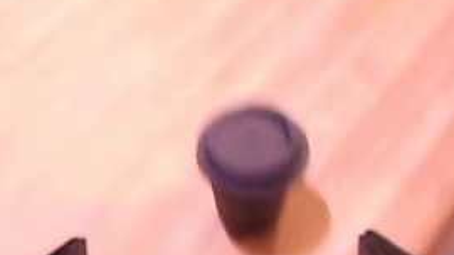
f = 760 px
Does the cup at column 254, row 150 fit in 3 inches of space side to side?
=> Yes.
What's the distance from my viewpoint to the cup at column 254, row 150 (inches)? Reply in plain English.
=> Roughly 9.3 inches from the viewpoint.
